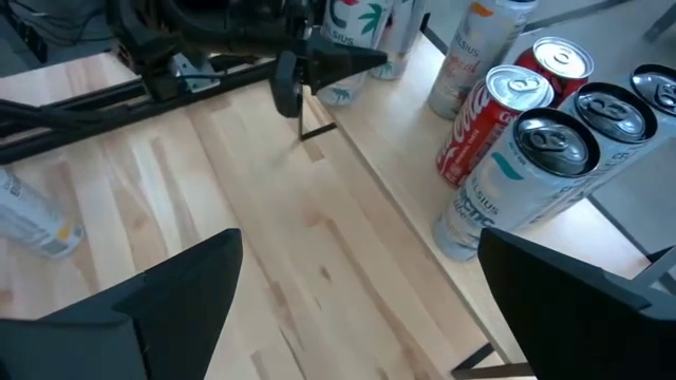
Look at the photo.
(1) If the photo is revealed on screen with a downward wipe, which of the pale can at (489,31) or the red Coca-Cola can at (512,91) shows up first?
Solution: the pale can
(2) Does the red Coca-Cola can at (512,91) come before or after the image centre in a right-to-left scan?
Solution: before
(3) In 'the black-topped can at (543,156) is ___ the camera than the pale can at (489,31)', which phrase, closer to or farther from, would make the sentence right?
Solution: closer to
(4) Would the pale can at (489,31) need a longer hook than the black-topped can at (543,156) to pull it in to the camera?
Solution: yes
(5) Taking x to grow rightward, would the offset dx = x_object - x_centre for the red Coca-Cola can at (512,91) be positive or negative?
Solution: positive
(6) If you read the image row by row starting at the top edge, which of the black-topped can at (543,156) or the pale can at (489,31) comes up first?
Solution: the pale can
